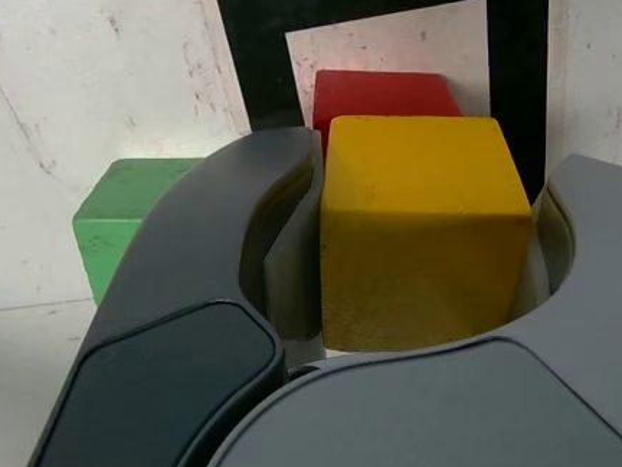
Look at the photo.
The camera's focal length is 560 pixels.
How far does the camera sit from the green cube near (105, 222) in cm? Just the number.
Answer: 17.0
